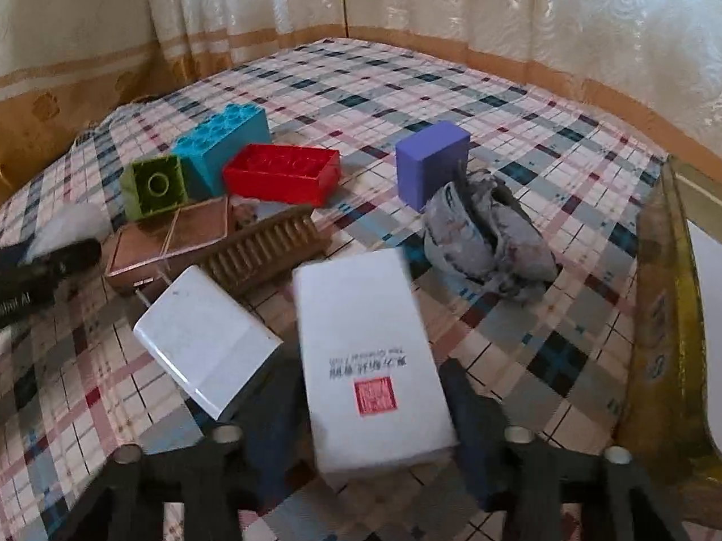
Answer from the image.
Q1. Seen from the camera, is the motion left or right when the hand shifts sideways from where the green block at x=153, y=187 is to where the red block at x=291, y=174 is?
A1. Right

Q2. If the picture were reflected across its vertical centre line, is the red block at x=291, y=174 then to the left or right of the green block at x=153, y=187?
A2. Left

